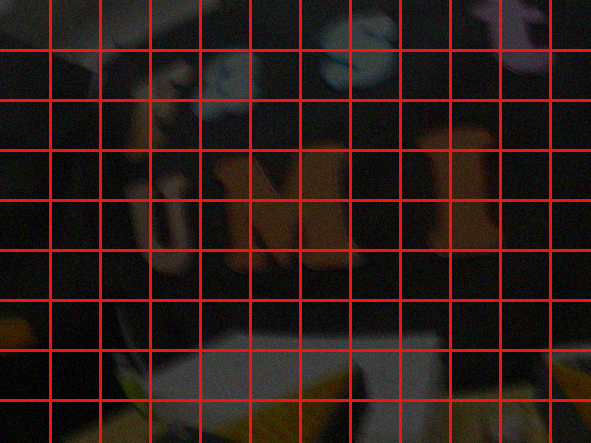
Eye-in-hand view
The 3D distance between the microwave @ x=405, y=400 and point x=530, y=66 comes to 786 millimetres.
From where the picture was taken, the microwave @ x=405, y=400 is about 320 millimetres away.
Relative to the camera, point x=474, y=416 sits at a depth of 509 millimetres.
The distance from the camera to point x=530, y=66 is 583 millimetres.
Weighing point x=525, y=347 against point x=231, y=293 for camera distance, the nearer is point x=525, y=347.
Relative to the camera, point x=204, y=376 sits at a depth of 464 millimetres.
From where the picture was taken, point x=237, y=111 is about 887 millimetres away.
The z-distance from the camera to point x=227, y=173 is 892 millimetres.
